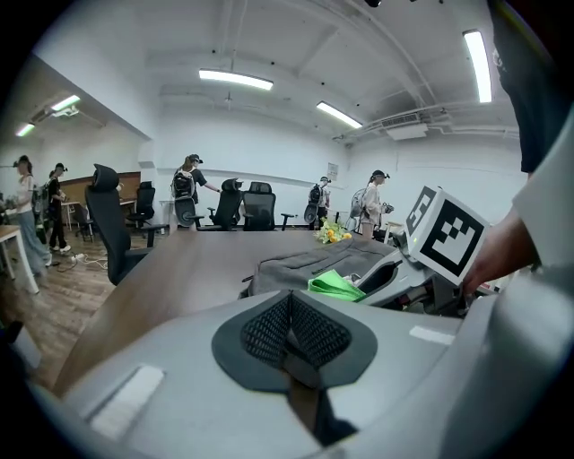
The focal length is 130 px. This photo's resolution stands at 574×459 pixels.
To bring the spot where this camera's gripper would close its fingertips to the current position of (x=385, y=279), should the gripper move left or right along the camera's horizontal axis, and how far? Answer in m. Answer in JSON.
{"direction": "right", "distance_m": 0.143}

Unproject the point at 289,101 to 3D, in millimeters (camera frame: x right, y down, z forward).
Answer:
(27, -2820, 2411)

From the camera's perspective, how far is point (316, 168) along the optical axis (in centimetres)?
379.7

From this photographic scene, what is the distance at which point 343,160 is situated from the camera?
4.09 metres

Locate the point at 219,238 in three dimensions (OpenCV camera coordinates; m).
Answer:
(-0.318, 0.056, 0.584)

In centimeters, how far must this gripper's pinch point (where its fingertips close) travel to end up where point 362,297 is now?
11.3

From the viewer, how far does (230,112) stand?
2.51 meters

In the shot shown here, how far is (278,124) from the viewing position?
3.03m

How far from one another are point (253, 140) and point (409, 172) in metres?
3.94

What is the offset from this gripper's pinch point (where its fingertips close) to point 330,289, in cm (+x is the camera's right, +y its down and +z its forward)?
(5.2, 3.6, 6.5)

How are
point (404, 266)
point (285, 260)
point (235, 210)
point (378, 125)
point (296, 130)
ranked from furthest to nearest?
1. point (296, 130)
2. point (378, 125)
3. point (235, 210)
4. point (285, 260)
5. point (404, 266)

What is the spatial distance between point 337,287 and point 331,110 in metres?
3.07

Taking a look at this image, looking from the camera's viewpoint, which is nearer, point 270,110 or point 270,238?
point 270,238

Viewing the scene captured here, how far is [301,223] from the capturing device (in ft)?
13.50

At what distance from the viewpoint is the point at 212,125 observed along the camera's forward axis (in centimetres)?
244.8

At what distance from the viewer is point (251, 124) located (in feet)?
9.16

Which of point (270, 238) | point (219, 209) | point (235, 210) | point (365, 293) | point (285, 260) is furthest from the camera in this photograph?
point (219, 209)

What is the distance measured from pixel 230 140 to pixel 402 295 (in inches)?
144.73

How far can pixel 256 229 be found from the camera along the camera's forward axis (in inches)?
72.14

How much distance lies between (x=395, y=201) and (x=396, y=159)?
1.13 meters

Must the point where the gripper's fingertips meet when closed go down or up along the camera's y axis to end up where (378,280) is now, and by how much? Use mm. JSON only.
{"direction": "down", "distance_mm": 31}

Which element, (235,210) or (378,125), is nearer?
(235,210)

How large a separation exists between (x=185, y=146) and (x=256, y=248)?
11.242 feet

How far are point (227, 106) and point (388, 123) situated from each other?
368.6cm

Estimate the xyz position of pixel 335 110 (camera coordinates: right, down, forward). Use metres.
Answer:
(0.912, -2.207, 2.029)

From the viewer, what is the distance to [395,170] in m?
2.82

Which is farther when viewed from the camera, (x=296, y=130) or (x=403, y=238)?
(x=296, y=130)
